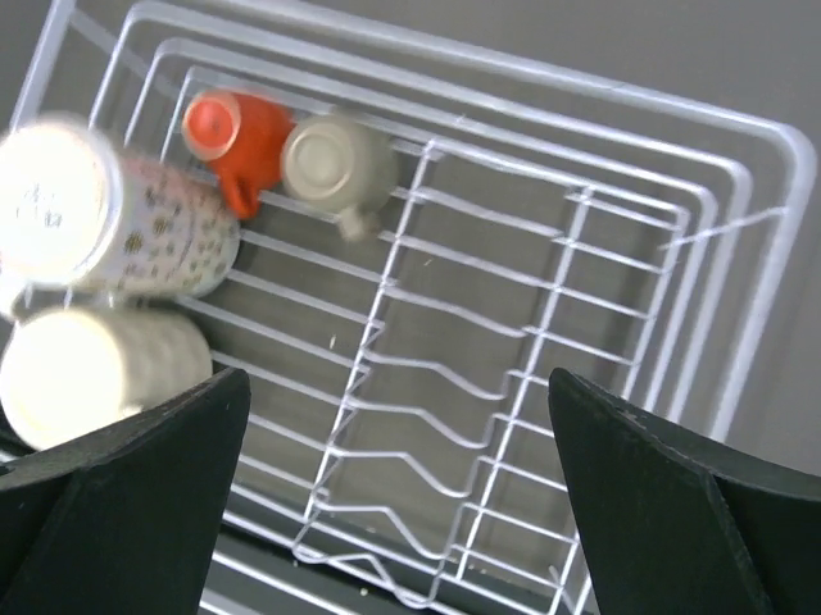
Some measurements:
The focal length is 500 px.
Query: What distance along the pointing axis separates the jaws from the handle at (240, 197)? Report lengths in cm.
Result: Around 19.1 centimetres
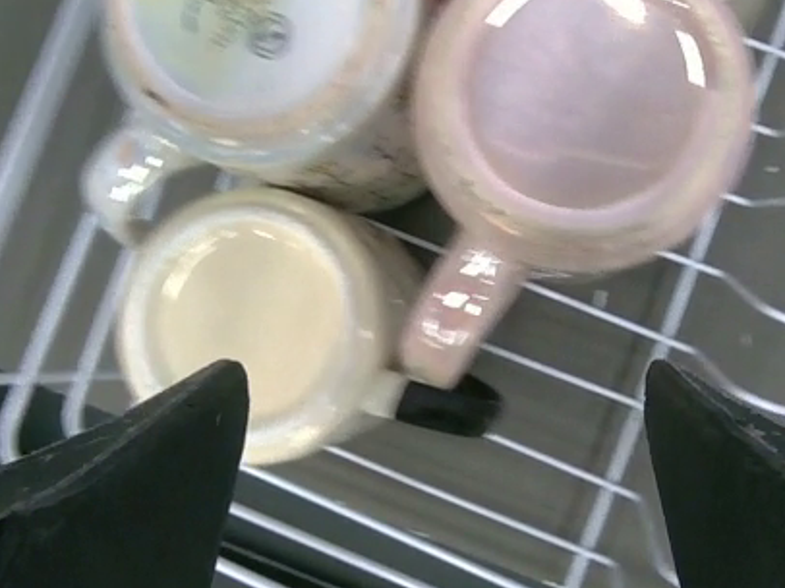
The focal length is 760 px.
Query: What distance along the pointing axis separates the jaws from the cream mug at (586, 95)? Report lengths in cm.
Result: Around 7.4 centimetres
